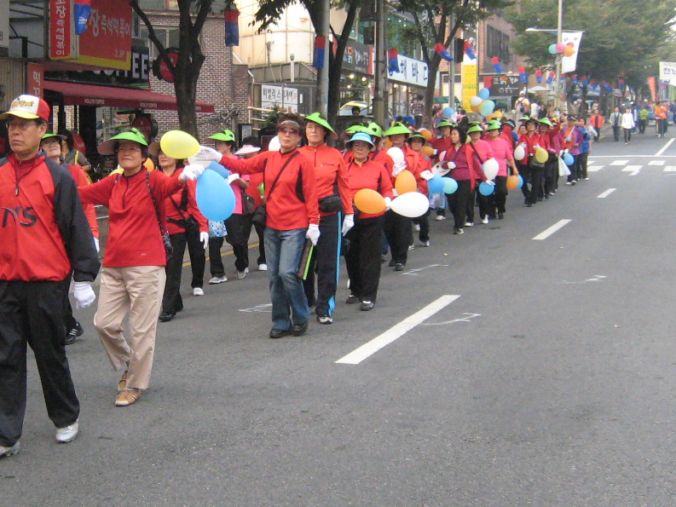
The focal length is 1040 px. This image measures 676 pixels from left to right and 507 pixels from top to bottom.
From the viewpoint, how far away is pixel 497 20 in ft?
232

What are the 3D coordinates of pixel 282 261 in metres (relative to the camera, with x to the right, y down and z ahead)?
(-0.47, 0.06, 8.82)

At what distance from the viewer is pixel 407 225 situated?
13439 mm

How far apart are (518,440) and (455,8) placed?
27.1m

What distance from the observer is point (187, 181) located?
7.07 meters

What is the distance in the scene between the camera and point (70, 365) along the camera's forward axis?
7955 mm

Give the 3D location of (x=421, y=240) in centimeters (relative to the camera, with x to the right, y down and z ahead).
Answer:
(127, -20, 1646)

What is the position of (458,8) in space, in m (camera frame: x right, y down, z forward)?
(3.52, -7.27, 31.52)

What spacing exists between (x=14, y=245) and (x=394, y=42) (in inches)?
1817

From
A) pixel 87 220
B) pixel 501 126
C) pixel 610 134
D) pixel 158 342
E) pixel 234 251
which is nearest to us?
pixel 87 220

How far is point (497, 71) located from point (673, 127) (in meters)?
39.0

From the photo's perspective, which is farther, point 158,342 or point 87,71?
point 87,71

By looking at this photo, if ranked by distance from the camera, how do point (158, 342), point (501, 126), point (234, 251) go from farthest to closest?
1. point (501, 126)
2. point (234, 251)
3. point (158, 342)

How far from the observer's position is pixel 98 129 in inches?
912

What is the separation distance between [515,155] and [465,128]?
4233 mm

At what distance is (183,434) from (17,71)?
14.5 metres

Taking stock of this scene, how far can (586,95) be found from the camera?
223 ft

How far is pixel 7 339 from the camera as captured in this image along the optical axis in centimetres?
550

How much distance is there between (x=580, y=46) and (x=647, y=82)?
22.1m

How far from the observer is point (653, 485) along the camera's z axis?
5246 millimetres

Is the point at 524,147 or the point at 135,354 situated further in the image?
the point at 524,147

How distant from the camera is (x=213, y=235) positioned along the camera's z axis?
1116 cm
